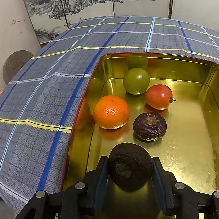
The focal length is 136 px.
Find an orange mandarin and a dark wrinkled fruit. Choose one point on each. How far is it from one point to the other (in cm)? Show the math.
Orange mandarin: at (111, 112), depth ≈ 13.7 cm
Dark wrinkled fruit: at (129, 167), depth ≈ 10.2 cm
Offset in the image plane ≈ 5.0 cm
Depth offset = 13.7 − 10.2 = 3.5 cm
Distance = √(offset in the image plane² + depth offset²) = √(5.0² + 3.5²) = 6.1 cm
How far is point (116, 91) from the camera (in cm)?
19.1
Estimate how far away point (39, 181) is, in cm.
12.6
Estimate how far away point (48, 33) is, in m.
1.033
